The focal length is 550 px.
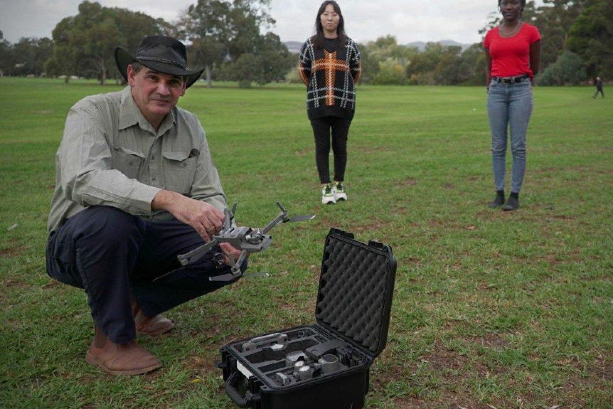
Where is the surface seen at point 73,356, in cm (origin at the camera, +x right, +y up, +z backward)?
(-137, -89, -324)

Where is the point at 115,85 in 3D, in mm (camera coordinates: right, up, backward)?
(-22863, 14247, -65875)

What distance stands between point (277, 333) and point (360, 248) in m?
0.65

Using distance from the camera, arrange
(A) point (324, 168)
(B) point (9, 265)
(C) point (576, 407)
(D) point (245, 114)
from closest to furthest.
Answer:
(C) point (576, 407) → (B) point (9, 265) → (A) point (324, 168) → (D) point (245, 114)

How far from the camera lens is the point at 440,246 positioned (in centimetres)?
535

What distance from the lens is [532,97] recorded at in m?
6.68

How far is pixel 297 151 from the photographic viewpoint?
13.3 metres

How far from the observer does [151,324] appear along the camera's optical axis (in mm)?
3549

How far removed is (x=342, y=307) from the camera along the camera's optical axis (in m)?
3.07

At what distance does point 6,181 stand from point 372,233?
6789 millimetres

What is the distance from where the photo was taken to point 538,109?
2702cm

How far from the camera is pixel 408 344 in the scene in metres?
3.35

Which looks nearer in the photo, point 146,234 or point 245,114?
point 146,234

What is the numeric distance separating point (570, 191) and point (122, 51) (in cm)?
673

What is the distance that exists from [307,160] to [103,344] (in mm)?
8740

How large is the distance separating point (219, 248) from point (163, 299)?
723 millimetres

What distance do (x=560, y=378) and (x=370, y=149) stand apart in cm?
1051

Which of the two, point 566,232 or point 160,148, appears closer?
point 160,148

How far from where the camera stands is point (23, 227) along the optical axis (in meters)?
6.36

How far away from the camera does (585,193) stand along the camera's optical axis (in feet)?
25.1

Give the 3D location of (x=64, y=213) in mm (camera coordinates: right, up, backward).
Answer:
(-1357, -51, -3088)

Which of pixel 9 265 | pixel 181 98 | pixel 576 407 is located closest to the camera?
pixel 576 407

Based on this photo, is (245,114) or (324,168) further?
(245,114)
